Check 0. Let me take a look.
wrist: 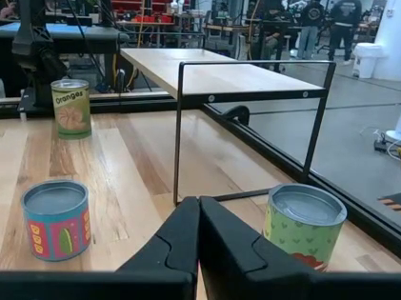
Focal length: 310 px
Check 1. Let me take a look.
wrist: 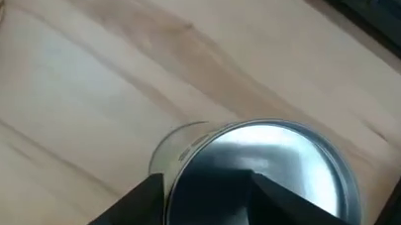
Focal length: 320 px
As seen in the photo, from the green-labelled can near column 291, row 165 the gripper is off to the left.
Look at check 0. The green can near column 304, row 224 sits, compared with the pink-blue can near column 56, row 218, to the right in the photo.
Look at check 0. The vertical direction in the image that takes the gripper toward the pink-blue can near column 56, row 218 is down.
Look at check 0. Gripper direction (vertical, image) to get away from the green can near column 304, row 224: up.
